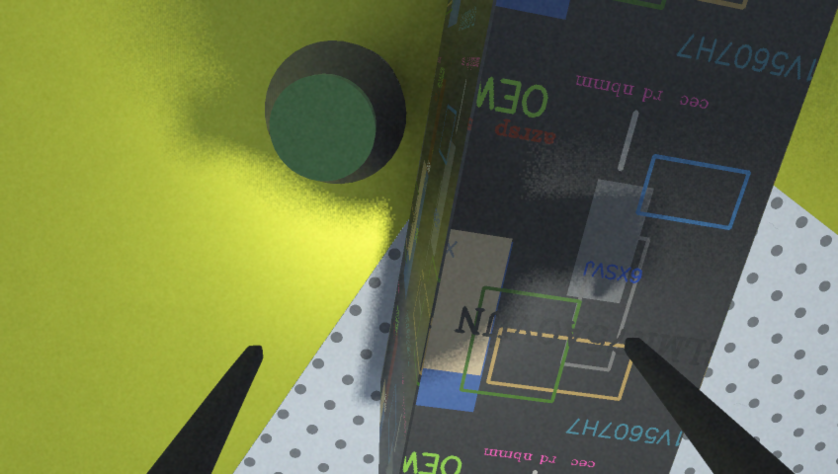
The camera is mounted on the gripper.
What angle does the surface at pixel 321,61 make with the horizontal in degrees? around 67°
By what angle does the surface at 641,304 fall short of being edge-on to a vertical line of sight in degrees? around 90°
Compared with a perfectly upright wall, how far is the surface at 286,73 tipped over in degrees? around 23°
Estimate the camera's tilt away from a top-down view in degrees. around 18°
